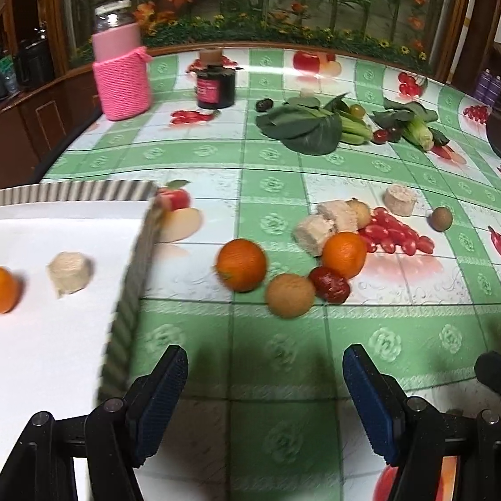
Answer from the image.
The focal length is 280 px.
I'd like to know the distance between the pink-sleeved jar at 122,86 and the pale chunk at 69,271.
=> The distance separating the pink-sleeved jar at 122,86 and the pale chunk is roughly 289 mm.
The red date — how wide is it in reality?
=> A grasp on the red date requires a jaw opening of about 18 mm.
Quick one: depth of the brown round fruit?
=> The brown round fruit appears at a camera distance of 150 mm.
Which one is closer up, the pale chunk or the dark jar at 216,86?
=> In the comparison between the pale chunk and the dark jar at 216,86, the closer to the camera is the pale chunk.
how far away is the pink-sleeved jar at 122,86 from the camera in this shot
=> Seen from the camera, the pink-sleeved jar at 122,86 lies at a depth of 270 mm.
